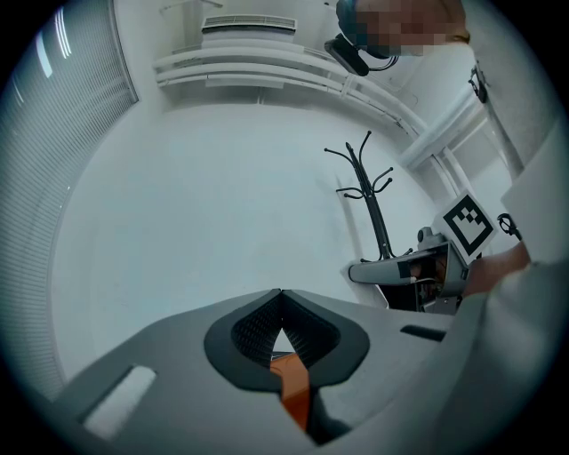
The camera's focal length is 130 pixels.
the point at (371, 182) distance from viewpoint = 95.2 cm
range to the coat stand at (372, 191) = 59.6 cm
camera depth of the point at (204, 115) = 91.8 cm
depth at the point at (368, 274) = 54.0 cm
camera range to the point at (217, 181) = 69.3 cm
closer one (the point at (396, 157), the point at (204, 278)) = the point at (204, 278)
